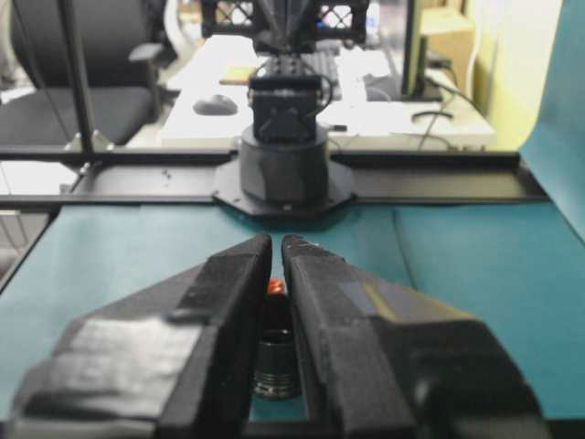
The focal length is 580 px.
Looking through the camera, the holder at pixel (275, 361) is about 465 mm away.
The black frame rail at pixel (430, 174) appears at a camera distance of 895 mm.
As far as I can tell, the spot at pixel (12, 67) is 2185 mm from the camera.
In camera coordinates, the spot at pixel (145, 64) has a depth of 2005 mm.
